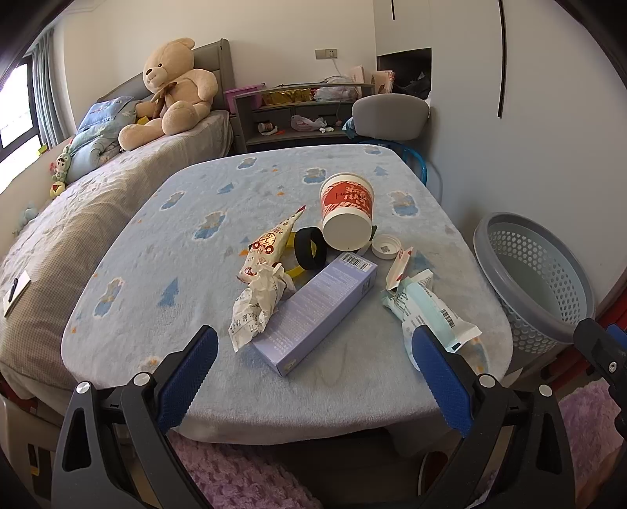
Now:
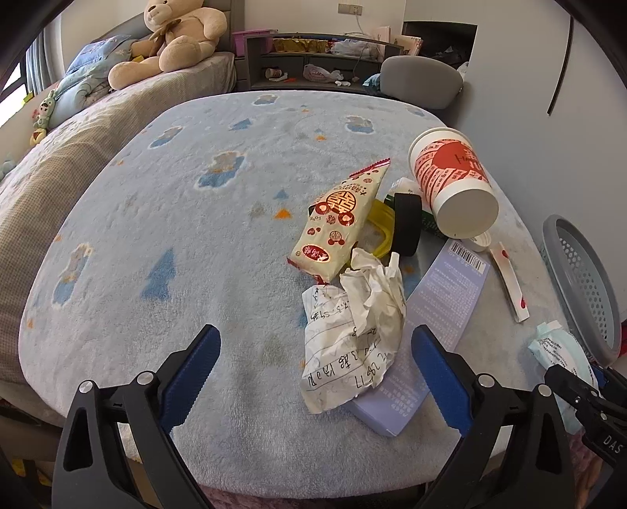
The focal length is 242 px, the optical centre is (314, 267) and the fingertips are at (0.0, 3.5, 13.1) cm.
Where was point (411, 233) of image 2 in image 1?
[305, 252]
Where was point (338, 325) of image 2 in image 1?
[246, 302]
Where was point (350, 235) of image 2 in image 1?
[271, 258]
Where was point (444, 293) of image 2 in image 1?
[325, 286]
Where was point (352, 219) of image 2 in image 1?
[272, 249]
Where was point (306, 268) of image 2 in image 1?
[245, 280]
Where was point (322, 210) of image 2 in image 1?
[256, 246]
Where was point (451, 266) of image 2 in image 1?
[337, 269]
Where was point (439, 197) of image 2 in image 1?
[323, 226]
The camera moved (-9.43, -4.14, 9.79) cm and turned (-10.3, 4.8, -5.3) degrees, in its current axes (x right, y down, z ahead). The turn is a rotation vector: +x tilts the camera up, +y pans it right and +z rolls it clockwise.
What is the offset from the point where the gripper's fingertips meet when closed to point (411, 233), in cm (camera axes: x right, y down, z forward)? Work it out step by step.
Same point in image 1: (305, 252)
Lens distortion: small
Corrected for the turn = (305, 252) rotated by (10.3, -4.8, 5.3) degrees = (288, 205)
Disparity in x = 288 − 411 = -123 px
Pixels from centre = 288 − 314 = -26 px
Depth = (focal length × move right − pixels from centre × move ahead) ÷ disparity = (242 × (-9.43) − (-26) × 9.79) ÷ (-123) = (-2282.06 − (-254.54)) ÷ (-123) = -2027.52 ÷ (-123) = 16.5 cm
Right of the camera ≈ 7.0 cm
Down from the camera ≈ -2.5 cm
From the fingertips = (right, down, depth) − fingertips = (7.0, -2.5, 16.5) − (0.0, 3.5, 13.1) = (7.0, -6.0, 3.4) cm
Between the fingers? no
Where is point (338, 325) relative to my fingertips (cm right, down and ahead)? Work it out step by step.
Same point in image 1: (246, 302)
Lens distortion: small
Corrected for the turn = (246, 302) rotated by (10.3, -4.8, 5.3) degrees = (223, 251)
Disparity in x = 223 − 338 = -115 px
Pixels from centre = 223 − 314 = -91 px
Depth = (focal length × move right − pixels from centre × move ahead) ÷ disparity = (242 × (-9.43) − (-91) × 9.79) ÷ (-115) = (-2282.06 − (-890.89)) ÷ (-115) = -1391.17 ÷ (-115) = 12.1 cm
Right of the camera = (x − centre x) × depth ÷ focal length = (338 − 314) × 12.1 ÷ 242 = 1.2 cm
Down from the camera = (y − centre y) × depth ÷ focal length = (325 − 267) × 12.1 ÷ 242 = 2.9 cm
From the fingertips = (right, down, depth) − fingertips = (1.2, 2.9, 12.1) − (0.0, 3.5, 13.1) = (1.2, -0.6, -1.0) cm
Between the fingers? yes
